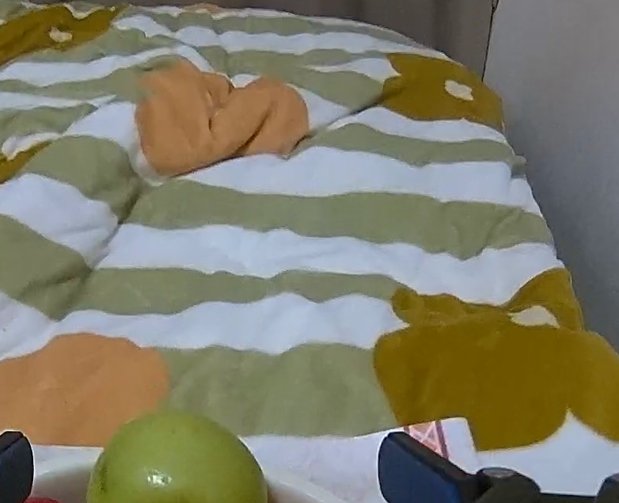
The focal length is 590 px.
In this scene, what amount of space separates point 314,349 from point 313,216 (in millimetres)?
227

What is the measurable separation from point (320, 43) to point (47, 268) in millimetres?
629

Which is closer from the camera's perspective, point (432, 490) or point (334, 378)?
point (432, 490)

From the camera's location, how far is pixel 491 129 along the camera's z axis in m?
0.790

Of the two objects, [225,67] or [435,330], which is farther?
[225,67]

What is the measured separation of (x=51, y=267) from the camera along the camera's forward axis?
1.658 feet

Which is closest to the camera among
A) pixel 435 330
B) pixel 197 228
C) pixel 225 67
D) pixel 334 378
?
pixel 334 378

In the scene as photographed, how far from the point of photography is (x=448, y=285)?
0.573 meters

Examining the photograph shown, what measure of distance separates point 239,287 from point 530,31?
29.88 inches

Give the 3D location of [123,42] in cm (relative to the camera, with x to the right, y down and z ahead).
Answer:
(-28.0, -33.6, 86.4)

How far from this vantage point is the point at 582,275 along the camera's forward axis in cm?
83.6

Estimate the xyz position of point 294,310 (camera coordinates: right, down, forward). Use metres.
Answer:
(-0.011, 0.047, 0.472)

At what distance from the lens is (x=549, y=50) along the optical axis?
89.9 centimetres

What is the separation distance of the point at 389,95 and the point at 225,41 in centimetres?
29.3

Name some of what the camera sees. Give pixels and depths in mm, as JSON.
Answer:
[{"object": "green apple", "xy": [176, 500], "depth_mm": 142}]

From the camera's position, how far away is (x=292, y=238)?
606mm

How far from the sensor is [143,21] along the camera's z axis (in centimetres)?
91.1

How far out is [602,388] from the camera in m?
0.378
